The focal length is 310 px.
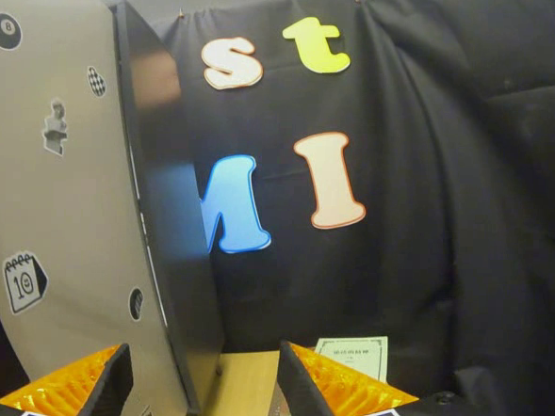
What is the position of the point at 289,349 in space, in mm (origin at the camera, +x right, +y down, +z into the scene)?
(10, 78, 134)

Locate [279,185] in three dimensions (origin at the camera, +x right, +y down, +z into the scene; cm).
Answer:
(0.7, -7.0, 84.4)

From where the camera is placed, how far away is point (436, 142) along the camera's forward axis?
2.531 ft

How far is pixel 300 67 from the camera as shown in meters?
0.865

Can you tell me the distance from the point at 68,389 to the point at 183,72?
99.1cm

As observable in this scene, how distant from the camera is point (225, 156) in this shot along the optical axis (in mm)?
834

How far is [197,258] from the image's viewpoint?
0.575 metres

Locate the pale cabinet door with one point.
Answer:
(41,207)

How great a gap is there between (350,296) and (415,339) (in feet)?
0.909

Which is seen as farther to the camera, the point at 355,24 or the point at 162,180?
the point at 355,24

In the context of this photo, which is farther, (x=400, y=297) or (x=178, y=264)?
(x=400, y=297)

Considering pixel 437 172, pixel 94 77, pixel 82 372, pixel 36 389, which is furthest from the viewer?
pixel 437 172

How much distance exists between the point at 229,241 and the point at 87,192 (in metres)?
0.578

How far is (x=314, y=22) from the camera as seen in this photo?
0.875 m

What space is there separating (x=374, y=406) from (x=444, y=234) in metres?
0.827

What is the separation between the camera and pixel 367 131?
2.818 ft

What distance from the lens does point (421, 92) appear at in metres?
0.776

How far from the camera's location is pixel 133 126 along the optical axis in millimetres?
354
